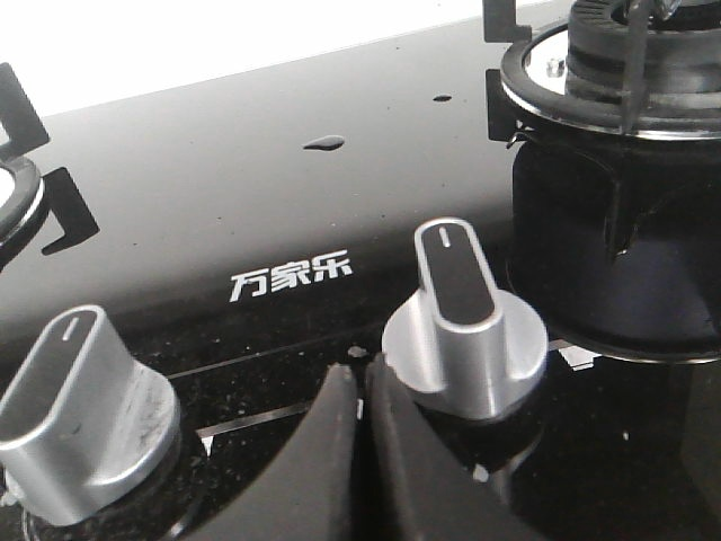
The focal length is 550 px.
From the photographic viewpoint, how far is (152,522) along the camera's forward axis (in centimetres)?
14.1

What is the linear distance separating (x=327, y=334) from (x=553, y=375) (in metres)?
0.07

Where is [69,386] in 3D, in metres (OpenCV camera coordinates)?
(-0.065, 0.031, 0.126)

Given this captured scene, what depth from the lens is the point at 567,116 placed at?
0.26 meters

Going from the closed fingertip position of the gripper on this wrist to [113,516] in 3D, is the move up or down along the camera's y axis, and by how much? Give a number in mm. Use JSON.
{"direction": "down", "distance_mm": 36}

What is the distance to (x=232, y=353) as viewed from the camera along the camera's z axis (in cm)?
18.5

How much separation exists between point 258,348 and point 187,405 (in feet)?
0.09

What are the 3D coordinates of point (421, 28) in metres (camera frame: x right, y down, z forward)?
(0.049, -0.177, 0.451)

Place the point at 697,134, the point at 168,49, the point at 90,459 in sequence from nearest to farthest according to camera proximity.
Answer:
1. the point at 90,459
2. the point at 697,134
3. the point at 168,49

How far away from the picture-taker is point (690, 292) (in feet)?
0.57

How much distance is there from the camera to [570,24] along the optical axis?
11.12 inches

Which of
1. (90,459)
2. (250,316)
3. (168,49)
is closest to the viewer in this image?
(90,459)

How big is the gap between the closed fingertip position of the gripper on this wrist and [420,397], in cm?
2.4

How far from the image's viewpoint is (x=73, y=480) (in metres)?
0.12

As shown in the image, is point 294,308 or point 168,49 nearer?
point 294,308

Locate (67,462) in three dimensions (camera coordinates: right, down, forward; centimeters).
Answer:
(-6.4, 4.7, 12.2)

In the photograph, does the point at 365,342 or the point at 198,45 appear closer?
the point at 365,342

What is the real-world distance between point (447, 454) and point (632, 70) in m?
0.21

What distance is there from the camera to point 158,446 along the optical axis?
0.454 feet

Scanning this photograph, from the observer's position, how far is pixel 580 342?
164 millimetres

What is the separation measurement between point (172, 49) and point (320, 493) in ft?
1.66

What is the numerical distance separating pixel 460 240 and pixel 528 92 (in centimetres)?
17.3

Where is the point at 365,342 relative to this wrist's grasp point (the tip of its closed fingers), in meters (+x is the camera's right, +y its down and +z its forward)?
(0.002, -0.003, 0.062)

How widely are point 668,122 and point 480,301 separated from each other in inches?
6.68

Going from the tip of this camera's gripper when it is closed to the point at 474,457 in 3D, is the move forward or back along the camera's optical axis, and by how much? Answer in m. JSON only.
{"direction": "forward", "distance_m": 0.024}

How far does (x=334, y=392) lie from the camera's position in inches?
3.82
